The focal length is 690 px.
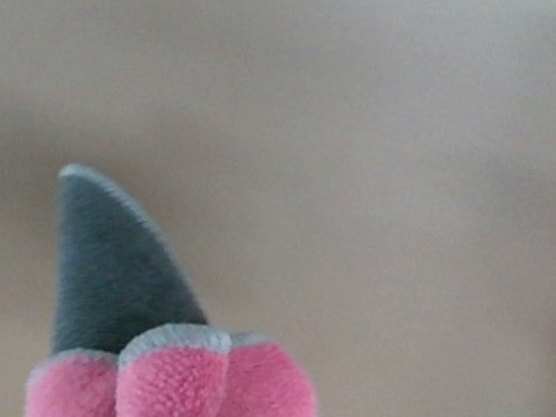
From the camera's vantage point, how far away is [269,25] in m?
0.467

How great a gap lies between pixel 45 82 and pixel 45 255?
13.9 centimetres

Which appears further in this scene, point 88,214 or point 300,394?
point 88,214

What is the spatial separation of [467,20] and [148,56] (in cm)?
21.3

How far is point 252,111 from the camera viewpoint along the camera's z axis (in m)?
0.489

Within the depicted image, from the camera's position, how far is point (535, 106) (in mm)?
485

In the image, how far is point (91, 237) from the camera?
0.795 feet

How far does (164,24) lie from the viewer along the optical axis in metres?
0.467

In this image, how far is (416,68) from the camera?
0.477m

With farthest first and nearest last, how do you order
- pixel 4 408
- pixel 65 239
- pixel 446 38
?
pixel 4 408 → pixel 446 38 → pixel 65 239

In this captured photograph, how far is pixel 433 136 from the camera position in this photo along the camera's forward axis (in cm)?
49.4

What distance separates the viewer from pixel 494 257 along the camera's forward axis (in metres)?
0.528

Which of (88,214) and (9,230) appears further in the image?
(9,230)

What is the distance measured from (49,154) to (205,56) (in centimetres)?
13.9

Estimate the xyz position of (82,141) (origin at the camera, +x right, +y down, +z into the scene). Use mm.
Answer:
(-144, -49, 499)

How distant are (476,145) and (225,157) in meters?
0.176

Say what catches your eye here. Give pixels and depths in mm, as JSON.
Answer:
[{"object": "pink folds", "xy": [173, 410], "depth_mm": 137}]

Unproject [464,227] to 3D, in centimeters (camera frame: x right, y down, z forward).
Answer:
(13.5, 1.4, 51.9)
